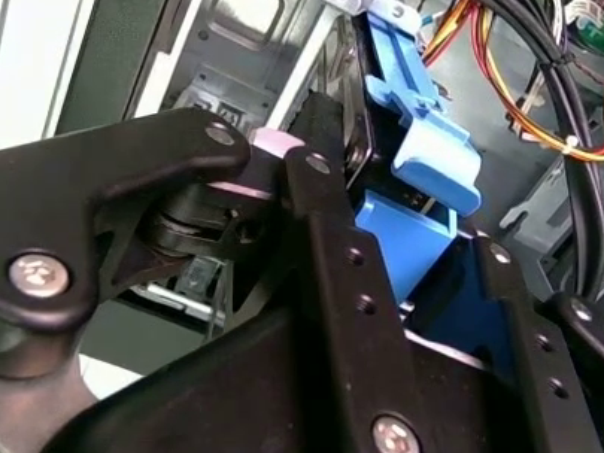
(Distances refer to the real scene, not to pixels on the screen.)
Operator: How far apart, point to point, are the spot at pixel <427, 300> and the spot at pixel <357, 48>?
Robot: 9.2 centimeters
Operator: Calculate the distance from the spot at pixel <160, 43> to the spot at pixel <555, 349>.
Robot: 14.1 centimeters
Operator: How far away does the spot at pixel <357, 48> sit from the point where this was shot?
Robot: 18.3 centimeters
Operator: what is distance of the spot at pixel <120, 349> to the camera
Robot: 24.2 centimeters
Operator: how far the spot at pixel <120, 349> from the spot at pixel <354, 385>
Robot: 19.3 centimeters
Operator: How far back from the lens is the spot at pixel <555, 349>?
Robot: 9.4 centimeters
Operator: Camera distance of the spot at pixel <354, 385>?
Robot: 6.9 centimeters
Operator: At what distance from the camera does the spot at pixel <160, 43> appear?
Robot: 17.8 centimeters
